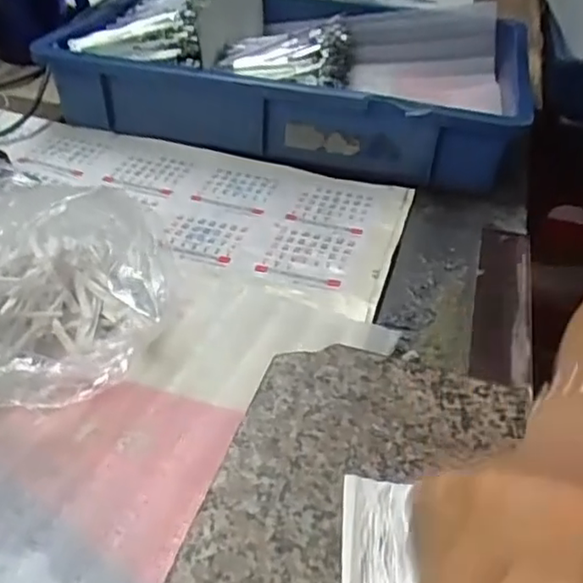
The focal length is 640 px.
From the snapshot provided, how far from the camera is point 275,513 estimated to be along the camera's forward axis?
0.878 ft

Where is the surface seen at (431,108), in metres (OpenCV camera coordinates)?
(0.109, -0.141, 0.497)

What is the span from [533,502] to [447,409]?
0.522ft

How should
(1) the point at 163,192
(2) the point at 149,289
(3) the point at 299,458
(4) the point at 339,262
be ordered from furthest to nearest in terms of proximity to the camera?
(1) the point at 163,192 → (4) the point at 339,262 → (2) the point at 149,289 → (3) the point at 299,458

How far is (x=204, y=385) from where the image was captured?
0.363 meters

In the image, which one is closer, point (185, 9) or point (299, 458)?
point (299, 458)

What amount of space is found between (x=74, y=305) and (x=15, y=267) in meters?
0.041

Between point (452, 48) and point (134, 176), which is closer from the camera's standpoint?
point (134, 176)

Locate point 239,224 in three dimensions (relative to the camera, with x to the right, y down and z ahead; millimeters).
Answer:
(-41, -53, 500)

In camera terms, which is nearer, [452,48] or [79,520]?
[79,520]

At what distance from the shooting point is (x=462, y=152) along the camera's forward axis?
1.687 ft

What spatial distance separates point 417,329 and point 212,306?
13.4 cm

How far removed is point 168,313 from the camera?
0.375m

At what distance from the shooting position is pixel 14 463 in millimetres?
315

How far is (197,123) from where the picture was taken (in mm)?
571

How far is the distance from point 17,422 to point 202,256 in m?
0.181

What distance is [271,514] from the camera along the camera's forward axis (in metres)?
0.267

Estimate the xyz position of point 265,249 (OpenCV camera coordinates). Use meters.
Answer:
(-0.019, -0.031, 0.474)

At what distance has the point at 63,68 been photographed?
0.586 meters

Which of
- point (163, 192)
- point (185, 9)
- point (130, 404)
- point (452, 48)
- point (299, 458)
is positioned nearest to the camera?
point (299, 458)

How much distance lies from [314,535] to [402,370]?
4.22 inches

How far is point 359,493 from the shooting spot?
0.267m

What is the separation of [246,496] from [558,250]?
1293mm
